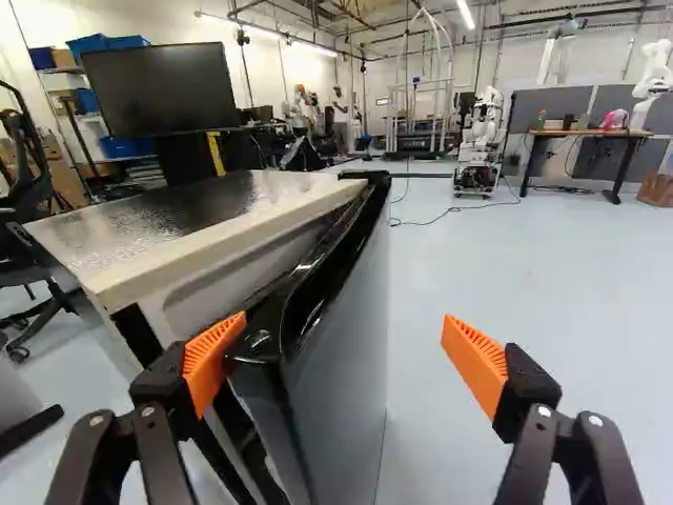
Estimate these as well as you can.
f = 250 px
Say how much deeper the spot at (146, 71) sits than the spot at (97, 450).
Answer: 261.8 cm
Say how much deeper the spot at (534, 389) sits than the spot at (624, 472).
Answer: 3.4 cm
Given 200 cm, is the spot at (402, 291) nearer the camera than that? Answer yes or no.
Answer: Yes
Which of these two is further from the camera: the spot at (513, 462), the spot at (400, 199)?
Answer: The spot at (400, 199)
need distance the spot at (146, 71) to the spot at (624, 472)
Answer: 415.4 cm
